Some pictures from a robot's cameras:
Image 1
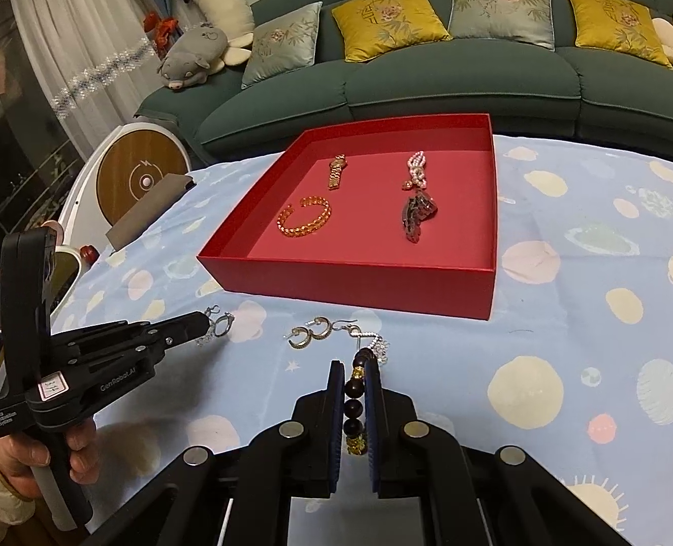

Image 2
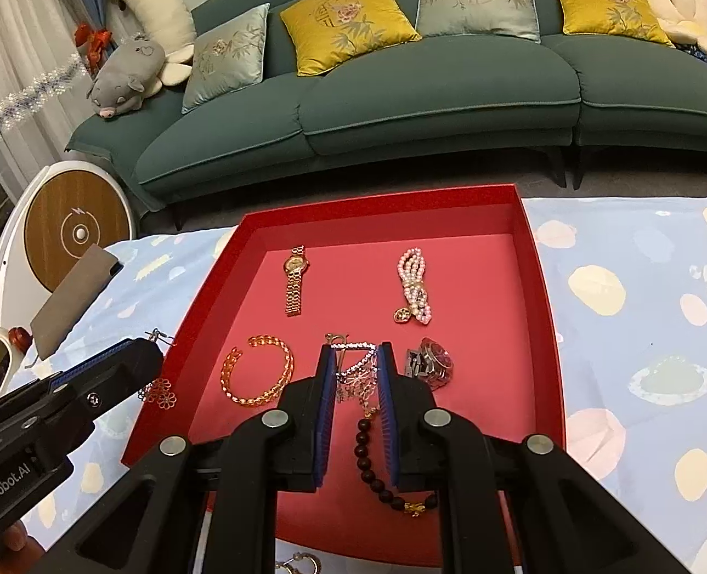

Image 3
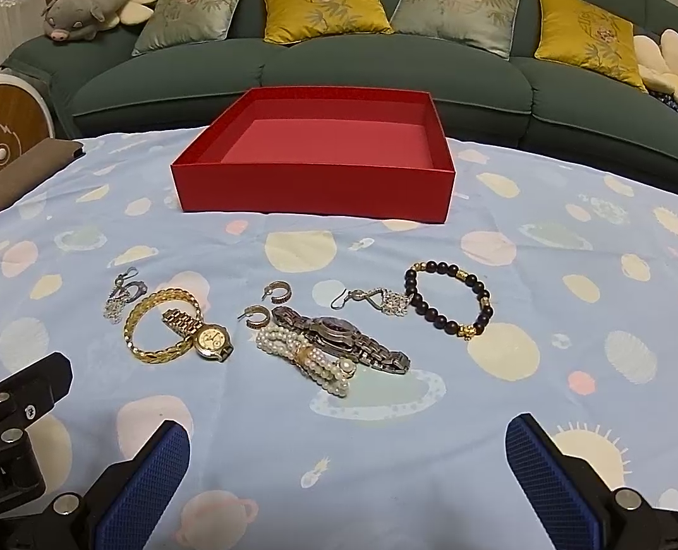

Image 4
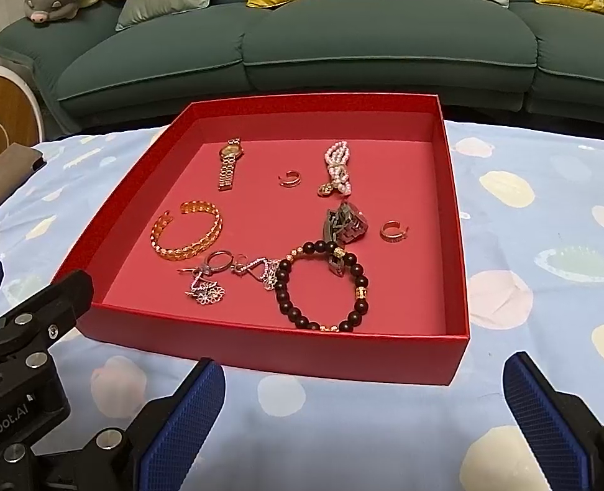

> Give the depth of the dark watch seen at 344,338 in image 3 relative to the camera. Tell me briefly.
Around 0.226 m.
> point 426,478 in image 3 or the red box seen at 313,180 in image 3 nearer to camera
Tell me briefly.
Point 426,478 in image 3, I think.
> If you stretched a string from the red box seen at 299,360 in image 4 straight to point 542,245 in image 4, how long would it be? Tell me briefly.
Estimated: 0.183 m.
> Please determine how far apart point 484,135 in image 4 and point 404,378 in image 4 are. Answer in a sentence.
The distance is about 0.263 m.
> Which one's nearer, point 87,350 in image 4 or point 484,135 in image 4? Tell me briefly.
Point 87,350 in image 4, I think.
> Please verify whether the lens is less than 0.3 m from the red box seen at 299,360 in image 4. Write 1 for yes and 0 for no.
1
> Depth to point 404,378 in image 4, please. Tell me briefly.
0.175 m or so.
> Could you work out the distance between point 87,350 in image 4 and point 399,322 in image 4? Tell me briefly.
Straight line: 0.207 m.
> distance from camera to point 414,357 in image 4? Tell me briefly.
Approximately 0.157 m.
